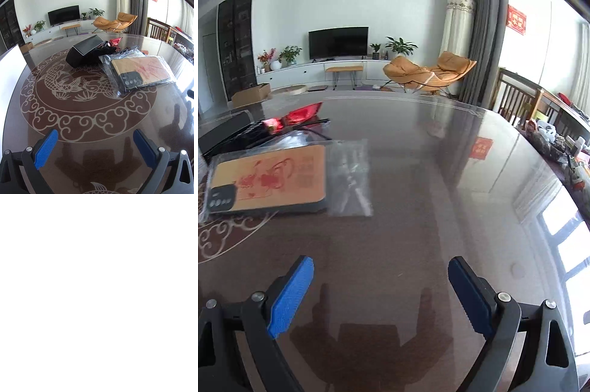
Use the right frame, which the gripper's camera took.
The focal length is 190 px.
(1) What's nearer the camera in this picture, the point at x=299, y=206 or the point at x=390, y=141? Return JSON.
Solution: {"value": "point at x=299, y=206"}
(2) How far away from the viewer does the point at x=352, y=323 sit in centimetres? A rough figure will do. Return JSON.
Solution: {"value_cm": 11}
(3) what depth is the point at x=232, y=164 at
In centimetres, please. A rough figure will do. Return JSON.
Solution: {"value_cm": 16}
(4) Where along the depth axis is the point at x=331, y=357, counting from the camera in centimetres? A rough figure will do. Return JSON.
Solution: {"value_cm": 9}
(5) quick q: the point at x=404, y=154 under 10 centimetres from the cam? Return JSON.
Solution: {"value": false}
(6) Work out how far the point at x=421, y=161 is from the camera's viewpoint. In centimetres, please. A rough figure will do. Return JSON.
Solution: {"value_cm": 25}
